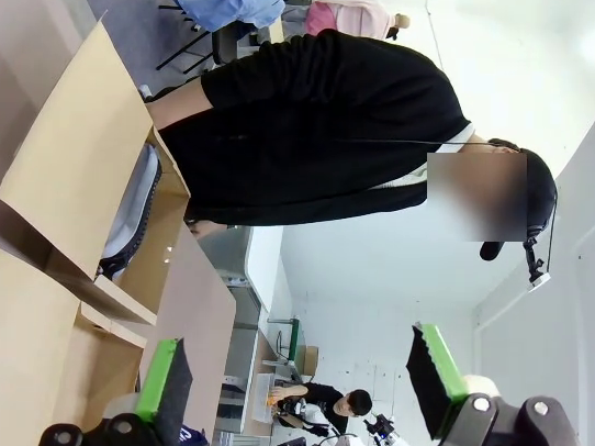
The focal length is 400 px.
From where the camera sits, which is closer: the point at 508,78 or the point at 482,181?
the point at 482,181

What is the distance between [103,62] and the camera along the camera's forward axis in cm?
38.2

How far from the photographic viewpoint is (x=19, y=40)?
339mm

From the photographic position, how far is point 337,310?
4108 mm

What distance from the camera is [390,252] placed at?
3.481 meters

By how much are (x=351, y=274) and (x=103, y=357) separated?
336.9 centimetres

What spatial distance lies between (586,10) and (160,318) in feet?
12.168

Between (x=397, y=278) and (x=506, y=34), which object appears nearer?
(x=506, y=34)

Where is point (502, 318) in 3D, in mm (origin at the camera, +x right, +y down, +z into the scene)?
(1898, 854, 3273)

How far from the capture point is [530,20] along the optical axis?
2.570m

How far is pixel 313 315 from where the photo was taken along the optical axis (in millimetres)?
4103

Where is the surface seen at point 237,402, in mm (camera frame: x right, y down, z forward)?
(-316, 963, 1973)

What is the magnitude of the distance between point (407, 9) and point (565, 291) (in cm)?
251.2

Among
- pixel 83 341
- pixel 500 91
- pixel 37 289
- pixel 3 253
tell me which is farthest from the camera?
pixel 500 91

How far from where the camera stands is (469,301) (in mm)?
3849

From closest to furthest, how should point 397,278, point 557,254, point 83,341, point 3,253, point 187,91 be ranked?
point 3,253 → point 83,341 → point 187,91 → point 557,254 → point 397,278

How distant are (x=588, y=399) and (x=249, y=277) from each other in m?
2.117

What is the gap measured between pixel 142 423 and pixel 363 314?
412.1cm

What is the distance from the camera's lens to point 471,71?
3022 millimetres

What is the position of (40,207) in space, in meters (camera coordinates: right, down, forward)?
(-0.234, -0.017, 0.310)

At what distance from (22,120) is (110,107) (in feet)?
0.355

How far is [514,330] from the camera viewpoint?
299.4cm
